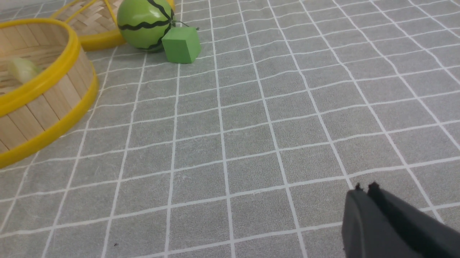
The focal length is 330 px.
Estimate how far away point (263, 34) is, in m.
0.48
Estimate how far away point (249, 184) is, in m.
0.28
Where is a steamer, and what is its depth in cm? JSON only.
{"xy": [43, 108], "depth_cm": 34.2}
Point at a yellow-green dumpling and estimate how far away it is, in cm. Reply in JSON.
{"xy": [22, 70], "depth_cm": 39.4}
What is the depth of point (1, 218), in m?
0.29
